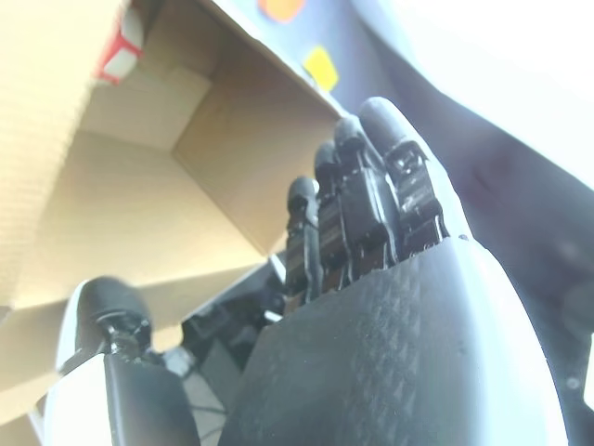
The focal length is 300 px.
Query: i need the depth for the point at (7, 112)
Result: 7.7 cm
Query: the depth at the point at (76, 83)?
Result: 8.3 cm
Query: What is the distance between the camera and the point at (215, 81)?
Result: 30.8 cm
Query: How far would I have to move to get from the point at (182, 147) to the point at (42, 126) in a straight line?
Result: 26.5 cm
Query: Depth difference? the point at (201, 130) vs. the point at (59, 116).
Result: 23.3 cm
